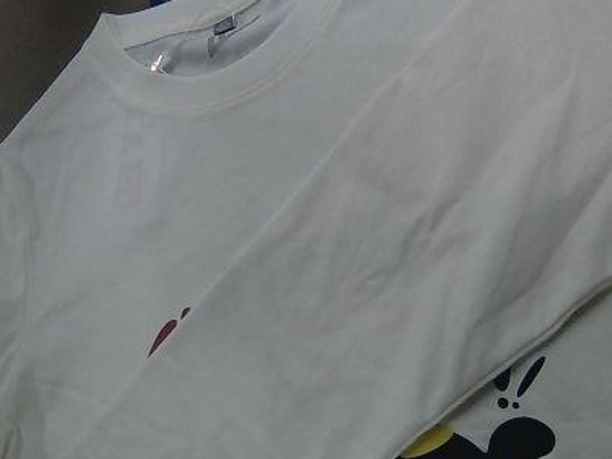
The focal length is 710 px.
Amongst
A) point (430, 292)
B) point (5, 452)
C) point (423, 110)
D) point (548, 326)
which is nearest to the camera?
point (548, 326)

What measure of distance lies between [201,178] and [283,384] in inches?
5.32

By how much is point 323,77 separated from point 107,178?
6.21 inches

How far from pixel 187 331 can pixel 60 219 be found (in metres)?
0.129

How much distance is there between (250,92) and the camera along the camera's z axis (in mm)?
425

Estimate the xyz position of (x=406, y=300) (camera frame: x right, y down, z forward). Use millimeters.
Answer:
(50, 36, 354)

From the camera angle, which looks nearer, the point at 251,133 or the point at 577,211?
the point at 577,211

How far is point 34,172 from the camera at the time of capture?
0.489 m

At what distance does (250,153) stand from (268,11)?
0.089m

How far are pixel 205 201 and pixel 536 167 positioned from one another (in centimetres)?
19.0

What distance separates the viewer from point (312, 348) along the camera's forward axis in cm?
37.2

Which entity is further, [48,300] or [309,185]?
[48,300]

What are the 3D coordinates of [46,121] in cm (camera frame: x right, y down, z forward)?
(-17.9, -7.4, 49.3)

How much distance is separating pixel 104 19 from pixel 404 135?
9.34 inches

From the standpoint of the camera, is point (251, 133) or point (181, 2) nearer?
point (251, 133)

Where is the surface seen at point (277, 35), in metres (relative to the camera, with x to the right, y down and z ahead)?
(-0.017, -0.115, 0.424)

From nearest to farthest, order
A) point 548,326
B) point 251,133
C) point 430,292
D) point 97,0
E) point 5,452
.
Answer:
point 548,326 → point 430,292 → point 251,133 → point 5,452 → point 97,0

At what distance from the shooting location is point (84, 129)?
1.565ft

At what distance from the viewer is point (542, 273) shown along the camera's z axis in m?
0.327

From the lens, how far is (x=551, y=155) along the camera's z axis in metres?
0.337

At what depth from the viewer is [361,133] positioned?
1.267 ft

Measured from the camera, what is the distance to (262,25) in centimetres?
43.0

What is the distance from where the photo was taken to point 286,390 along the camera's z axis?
37.4cm
